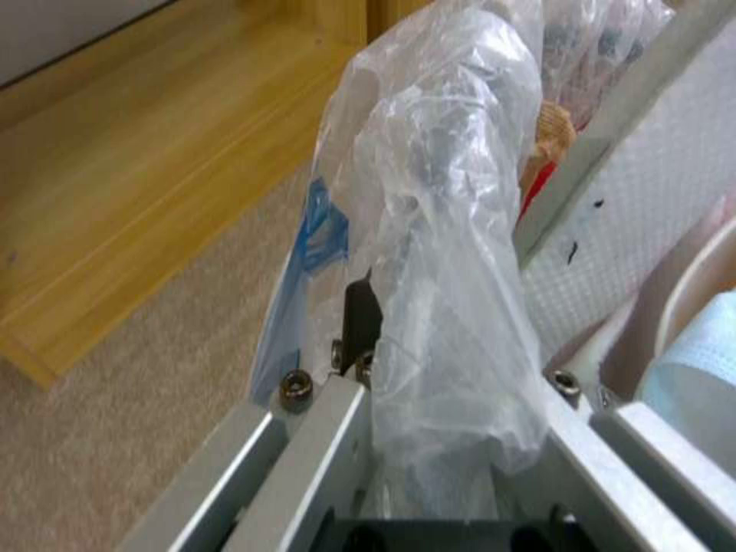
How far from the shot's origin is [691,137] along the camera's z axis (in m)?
0.107

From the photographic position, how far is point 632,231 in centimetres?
12.3

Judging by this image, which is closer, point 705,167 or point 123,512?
point 705,167

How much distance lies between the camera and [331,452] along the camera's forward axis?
7.6 cm

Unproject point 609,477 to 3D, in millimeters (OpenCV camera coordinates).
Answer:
(44, 27, 68)

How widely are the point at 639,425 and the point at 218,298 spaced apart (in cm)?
48.5

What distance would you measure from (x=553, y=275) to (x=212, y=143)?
49.5cm

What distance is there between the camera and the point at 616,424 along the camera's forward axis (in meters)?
0.082

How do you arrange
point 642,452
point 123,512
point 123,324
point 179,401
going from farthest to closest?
point 123,324, point 179,401, point 123,512, point 642,452

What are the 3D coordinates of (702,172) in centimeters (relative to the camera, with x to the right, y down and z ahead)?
(10.5, -2.5, 11.7)

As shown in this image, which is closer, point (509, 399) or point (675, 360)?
point (509, 399)

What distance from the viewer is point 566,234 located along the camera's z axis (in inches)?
4.58

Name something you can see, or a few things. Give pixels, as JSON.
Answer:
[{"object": "bag", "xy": [437, 253]}]

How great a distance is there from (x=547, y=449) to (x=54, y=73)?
822mm

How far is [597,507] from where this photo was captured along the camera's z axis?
0.066 meters

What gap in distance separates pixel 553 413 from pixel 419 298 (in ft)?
0.114

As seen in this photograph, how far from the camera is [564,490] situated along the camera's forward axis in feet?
0.244

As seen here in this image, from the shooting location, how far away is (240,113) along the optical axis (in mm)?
546
